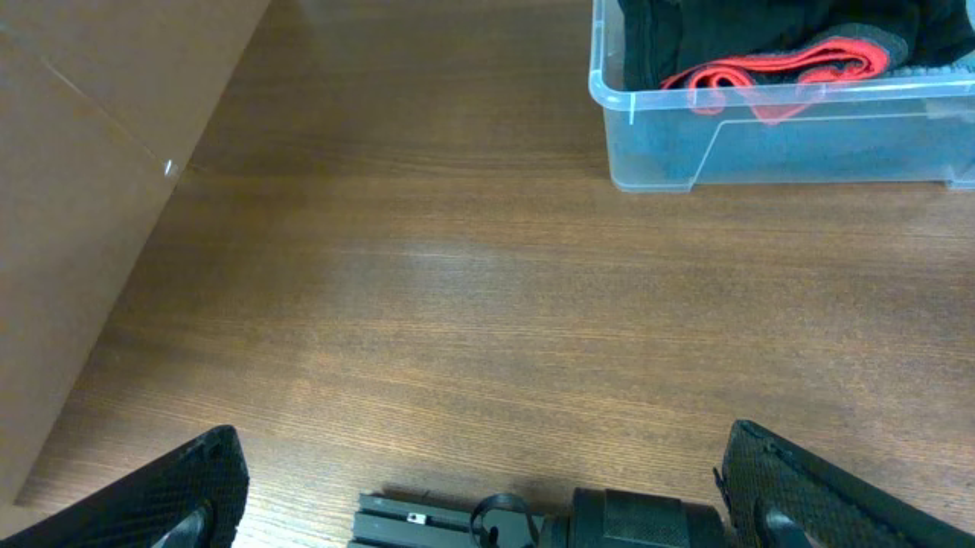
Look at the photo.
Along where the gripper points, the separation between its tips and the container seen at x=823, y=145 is 322 mm.
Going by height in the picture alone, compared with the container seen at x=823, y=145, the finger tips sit lower.
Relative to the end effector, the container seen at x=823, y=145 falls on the right.
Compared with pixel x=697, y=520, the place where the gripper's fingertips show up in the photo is higher.
